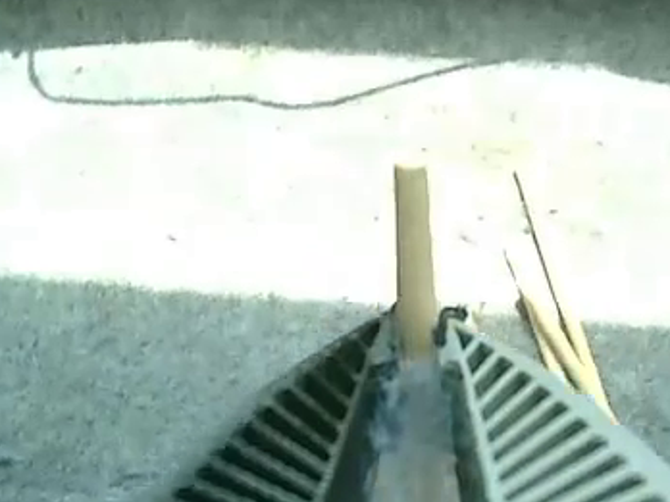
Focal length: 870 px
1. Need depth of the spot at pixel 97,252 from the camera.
33.6 cm
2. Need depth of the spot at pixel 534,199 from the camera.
33.4 cm
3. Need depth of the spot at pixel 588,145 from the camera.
34.1 cm
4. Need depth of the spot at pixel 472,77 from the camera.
35.5 cm
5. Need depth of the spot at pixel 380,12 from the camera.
36.9 cm
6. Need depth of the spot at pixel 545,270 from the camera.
32.3 cm
